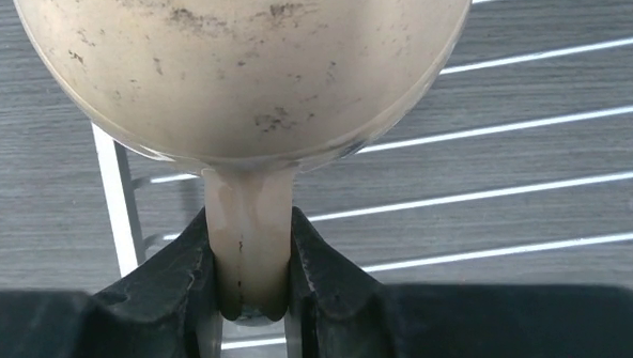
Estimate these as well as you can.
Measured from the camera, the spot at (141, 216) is 0.220 m away.
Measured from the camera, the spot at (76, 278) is 0.225 m away.
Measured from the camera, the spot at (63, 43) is 0.070 m away.
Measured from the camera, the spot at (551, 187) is 0.225 m away.
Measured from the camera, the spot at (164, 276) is 0.084 m away.
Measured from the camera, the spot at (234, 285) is 0.105 m away.
